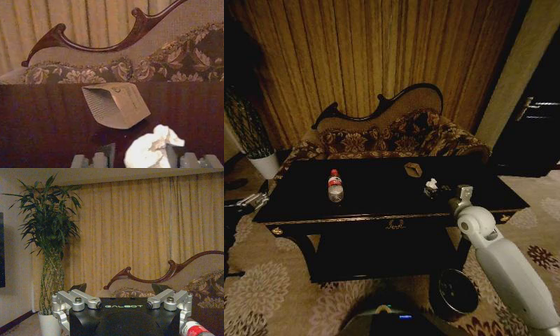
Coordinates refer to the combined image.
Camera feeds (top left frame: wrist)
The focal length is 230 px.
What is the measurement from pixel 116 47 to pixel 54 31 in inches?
18.46

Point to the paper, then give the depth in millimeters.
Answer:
[147, 149], 200 millimeters

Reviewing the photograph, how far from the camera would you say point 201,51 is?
1320 millimetres

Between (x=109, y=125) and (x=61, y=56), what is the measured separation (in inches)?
57.46

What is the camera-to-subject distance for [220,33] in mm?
1289

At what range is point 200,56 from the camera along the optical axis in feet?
4.34

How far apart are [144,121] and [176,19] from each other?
134.8 cm

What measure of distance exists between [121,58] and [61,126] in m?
1.21

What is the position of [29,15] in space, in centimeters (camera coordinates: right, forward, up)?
(-77.6, 228.3, 65.1)

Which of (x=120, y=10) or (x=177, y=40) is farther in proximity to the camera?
(x=120, y=10)

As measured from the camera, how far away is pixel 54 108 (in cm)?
41.3

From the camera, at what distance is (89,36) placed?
2.25 meters

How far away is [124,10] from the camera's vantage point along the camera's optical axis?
6.977ft

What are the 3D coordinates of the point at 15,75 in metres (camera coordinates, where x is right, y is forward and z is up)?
(-0.663, 1.645, 0.060)

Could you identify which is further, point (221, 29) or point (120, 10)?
point (120, 10)

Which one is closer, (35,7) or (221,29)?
(221,29)

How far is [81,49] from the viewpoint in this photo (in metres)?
1.75

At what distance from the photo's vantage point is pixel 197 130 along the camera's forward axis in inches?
11.73
